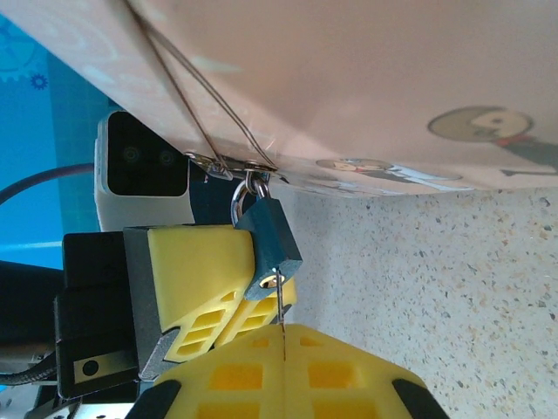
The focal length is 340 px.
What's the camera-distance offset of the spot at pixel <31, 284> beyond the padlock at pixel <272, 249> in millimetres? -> Around 96 mm, I think.
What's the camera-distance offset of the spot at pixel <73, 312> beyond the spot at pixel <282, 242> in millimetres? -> Around 41 mm, I think.
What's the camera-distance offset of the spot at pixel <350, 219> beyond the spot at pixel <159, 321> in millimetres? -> Around 199 mm, I think.
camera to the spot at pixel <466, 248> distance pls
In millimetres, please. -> Roughly 177 mm.
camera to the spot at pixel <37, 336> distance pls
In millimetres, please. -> That's 189 mm.
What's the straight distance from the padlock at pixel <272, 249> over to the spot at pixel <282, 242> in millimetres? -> About 4 mm.
